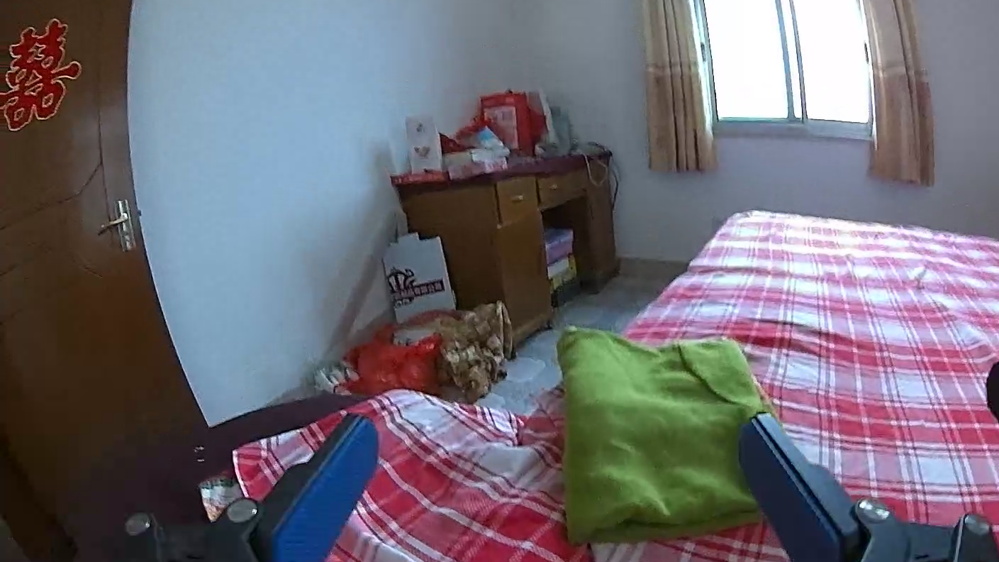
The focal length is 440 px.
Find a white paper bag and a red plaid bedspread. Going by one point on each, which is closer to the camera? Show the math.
White paper bag: at (415, 269), depth ≈ 184.1 cm
Red plaid bedspread: at (872, 333), depth ≈ 54.9 cm
Depths: 54.9 < 184.1
Closer to the camera: red plaid bedspread
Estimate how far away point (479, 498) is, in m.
0.340
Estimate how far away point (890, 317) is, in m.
0.586
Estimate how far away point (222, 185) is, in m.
1.176
